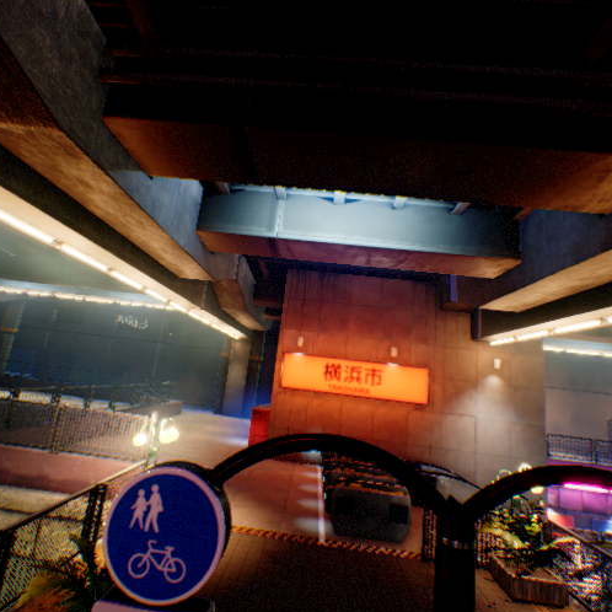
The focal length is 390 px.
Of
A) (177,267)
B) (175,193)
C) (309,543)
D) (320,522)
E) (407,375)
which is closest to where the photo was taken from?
(309,543)

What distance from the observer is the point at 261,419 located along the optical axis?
1847 cm

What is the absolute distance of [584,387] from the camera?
139ft

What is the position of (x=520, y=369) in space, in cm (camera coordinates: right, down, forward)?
(979, 282, 1845)

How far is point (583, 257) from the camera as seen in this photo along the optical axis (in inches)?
341

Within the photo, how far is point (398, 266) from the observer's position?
43.6 ft

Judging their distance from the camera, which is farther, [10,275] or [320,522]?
[10,275]

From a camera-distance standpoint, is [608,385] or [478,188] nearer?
[478,188]

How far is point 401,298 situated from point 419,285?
1.10m

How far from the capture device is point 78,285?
24.8 meters

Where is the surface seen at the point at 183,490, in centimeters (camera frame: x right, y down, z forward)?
(-56, 84, 184)

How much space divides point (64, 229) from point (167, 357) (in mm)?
38599

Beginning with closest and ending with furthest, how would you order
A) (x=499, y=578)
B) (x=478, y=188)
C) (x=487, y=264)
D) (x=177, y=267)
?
1. (x=478, y=188)
2. (x=499, y=578)
3. (x=487, y=264)
4. (x=177, y=267)

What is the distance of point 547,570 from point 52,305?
1982 inches

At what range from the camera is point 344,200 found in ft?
39.2

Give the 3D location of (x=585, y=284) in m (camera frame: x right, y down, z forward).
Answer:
(7.22, -0.60, 10.33)

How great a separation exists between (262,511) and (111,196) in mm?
8884

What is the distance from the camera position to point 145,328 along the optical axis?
44.9m

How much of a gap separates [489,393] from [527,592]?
1125 cm

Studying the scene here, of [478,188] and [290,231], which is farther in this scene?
[290,231]

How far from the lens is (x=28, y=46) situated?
4796 mm

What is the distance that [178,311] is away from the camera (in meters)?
45.6

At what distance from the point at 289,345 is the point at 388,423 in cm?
570
